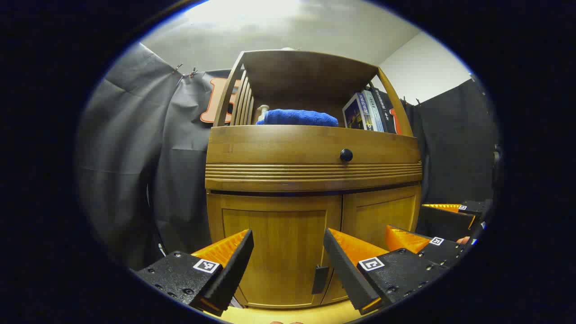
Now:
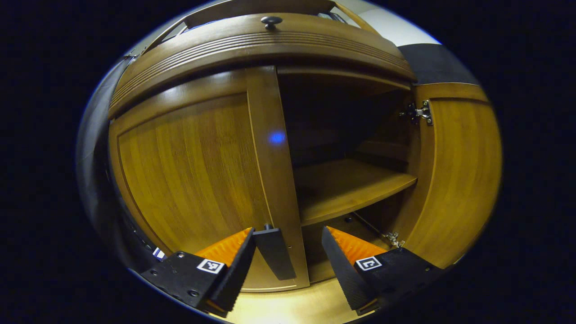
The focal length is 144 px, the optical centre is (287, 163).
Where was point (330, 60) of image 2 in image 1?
[370, 188]
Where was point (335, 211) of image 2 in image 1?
hidden
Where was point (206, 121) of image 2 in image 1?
[304, 221]
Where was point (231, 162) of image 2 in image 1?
[311, 240]
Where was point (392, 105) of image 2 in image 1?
hidden
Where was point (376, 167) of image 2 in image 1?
hidden
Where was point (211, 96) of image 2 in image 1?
[309, 209]
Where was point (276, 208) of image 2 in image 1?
[325, 260]
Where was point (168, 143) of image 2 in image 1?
[277, 227]
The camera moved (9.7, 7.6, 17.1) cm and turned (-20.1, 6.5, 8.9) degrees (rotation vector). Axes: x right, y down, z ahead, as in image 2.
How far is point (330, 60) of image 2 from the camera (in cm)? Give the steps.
Match in image 1: (370, 188)
Lens distortion: too large to triangulate
Depth ~ 12.7 cm
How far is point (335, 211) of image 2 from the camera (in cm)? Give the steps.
Match in image 1: hidden, so can't triangulate
Depth ~ 18.4 cm
